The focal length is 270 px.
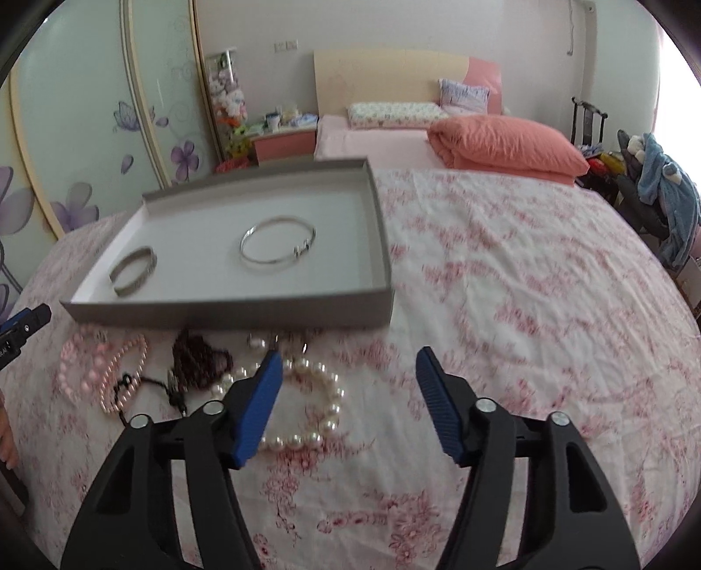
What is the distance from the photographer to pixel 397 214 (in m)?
0.262

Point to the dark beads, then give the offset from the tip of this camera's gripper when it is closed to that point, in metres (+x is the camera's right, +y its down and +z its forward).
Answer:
[197, 362], offset (-0.096, 0.012, 0.015)

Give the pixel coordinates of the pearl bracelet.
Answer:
(316, 404)

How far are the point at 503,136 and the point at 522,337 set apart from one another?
1.063 m

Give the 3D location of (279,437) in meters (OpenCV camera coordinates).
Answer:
(-0.037, 0.080, 0.123)

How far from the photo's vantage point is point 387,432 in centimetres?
12.3

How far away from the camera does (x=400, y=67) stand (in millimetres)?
1498

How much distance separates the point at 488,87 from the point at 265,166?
2263 mm

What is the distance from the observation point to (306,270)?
0.686 feet

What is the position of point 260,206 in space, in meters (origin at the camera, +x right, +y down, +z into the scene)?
(-0.102, -0.088, 0.285)

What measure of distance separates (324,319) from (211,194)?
257mm

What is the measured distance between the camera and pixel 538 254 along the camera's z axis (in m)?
0.211

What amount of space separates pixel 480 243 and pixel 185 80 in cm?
215.6

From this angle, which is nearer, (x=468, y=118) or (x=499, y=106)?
(x=468, y=118)

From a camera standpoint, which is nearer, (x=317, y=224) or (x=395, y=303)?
(x=395, y=303)

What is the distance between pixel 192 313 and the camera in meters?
0.155

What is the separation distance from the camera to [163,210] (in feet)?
0.999

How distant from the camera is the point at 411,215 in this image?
26.0 cm

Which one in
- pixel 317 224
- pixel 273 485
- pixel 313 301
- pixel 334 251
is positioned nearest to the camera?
pixel 273 485
